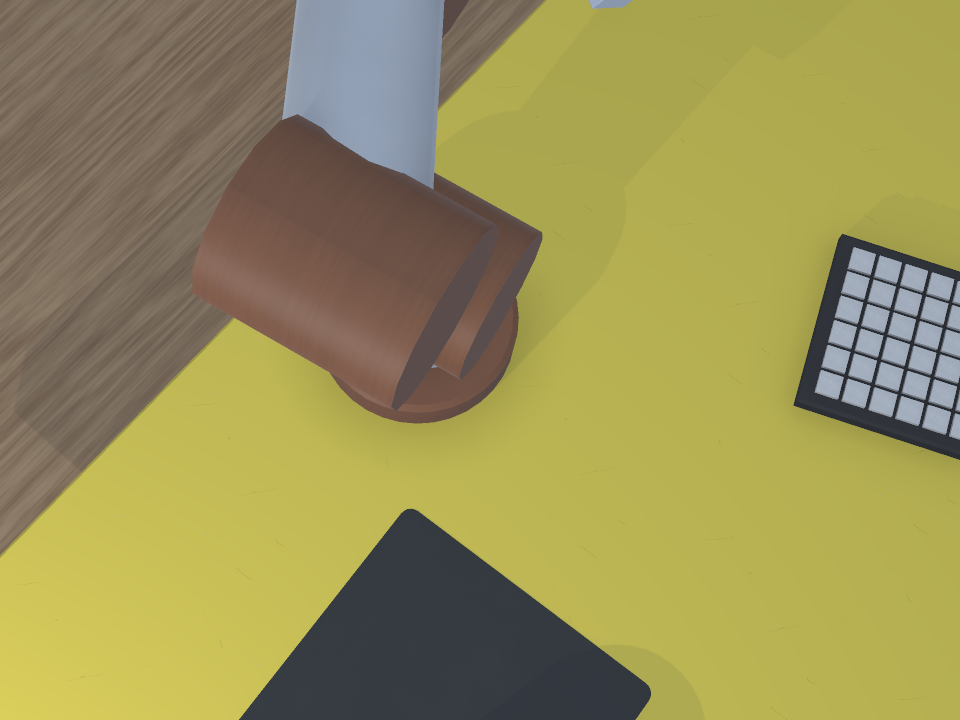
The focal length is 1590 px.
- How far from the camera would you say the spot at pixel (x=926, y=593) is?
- About 1056 millimeters
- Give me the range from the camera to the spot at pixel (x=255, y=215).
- About 724 millimeters
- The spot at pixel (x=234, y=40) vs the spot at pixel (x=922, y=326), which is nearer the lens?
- The spot at pixel (x=922, y=326)
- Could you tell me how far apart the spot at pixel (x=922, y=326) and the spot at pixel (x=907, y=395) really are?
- About 51 millimeters
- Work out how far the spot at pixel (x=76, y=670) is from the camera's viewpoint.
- About 1007 millimeters
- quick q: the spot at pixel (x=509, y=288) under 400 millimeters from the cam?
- No
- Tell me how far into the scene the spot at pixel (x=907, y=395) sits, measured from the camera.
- About 1083 millimeters
